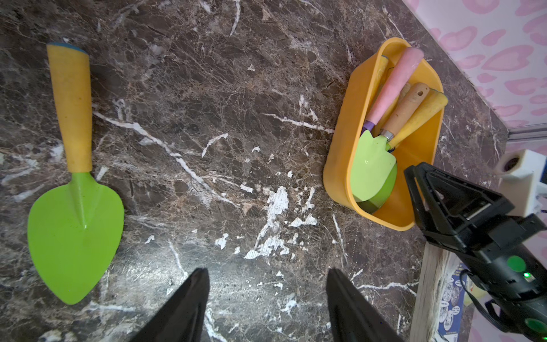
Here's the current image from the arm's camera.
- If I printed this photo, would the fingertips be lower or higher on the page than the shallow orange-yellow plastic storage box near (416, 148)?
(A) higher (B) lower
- (B) lower
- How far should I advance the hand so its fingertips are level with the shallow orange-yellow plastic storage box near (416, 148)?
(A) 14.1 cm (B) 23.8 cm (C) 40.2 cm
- (B) 23.8 cm
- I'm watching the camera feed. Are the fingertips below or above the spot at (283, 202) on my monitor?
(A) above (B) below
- (B) below
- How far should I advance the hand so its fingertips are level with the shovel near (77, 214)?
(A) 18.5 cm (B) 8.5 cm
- (B) 8.5 cm
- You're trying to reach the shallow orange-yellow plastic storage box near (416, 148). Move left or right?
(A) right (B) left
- (A) right
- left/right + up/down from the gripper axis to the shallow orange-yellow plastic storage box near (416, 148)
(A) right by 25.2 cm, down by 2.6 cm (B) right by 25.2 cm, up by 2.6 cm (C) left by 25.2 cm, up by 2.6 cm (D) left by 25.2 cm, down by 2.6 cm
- (A) right by 25.2 cm, down by 2.6 cm
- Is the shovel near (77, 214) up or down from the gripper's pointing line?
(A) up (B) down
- (B) down
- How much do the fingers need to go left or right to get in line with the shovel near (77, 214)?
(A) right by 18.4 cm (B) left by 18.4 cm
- (B) left by 18.4 cm
